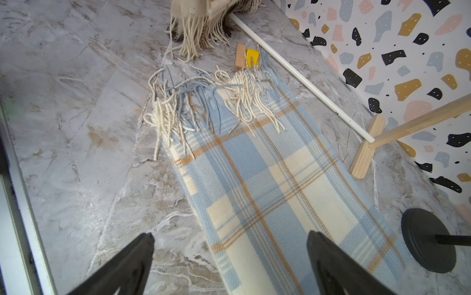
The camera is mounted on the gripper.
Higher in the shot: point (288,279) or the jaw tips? the jaw tips
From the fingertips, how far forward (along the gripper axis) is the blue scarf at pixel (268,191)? 17.1 cm
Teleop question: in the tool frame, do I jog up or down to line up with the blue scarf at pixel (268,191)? down
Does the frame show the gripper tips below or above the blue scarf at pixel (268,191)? below
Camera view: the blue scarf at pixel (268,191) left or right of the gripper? right
